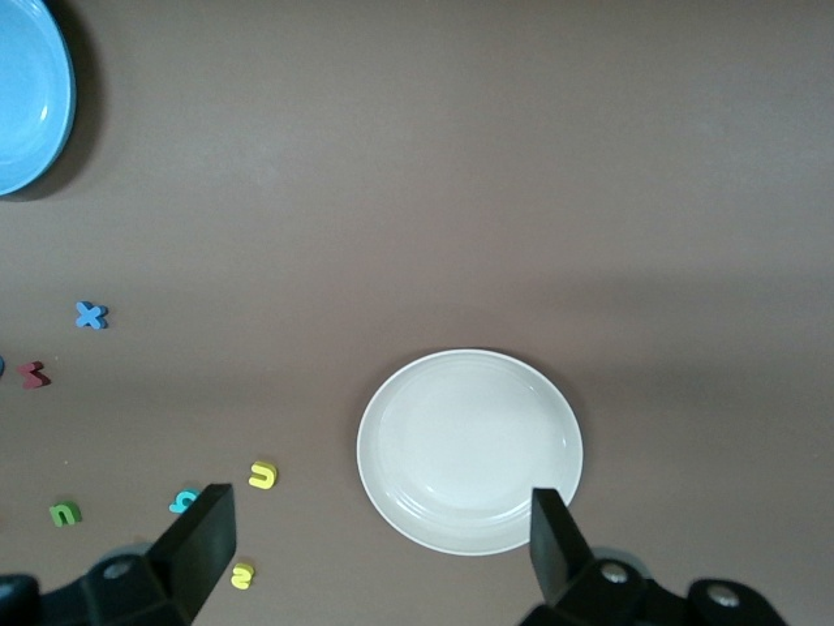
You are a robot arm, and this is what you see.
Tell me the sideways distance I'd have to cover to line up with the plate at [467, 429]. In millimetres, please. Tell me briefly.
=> For the plate at [467, 429]: 56 mm to the right.
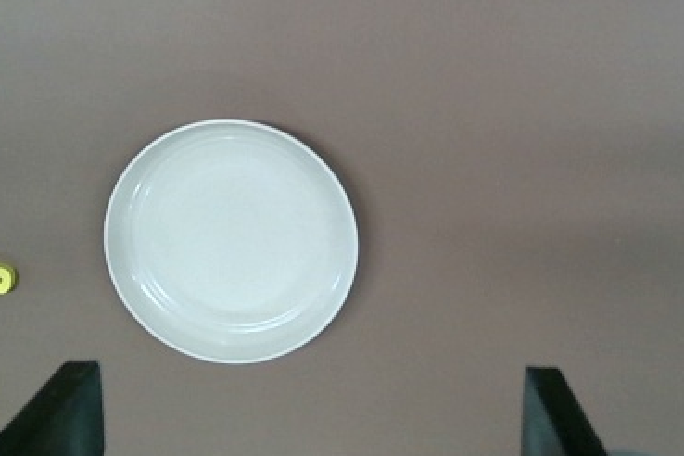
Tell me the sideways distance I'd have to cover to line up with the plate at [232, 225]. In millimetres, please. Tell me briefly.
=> For the plate at [232, 225]: 92 mm to the left.
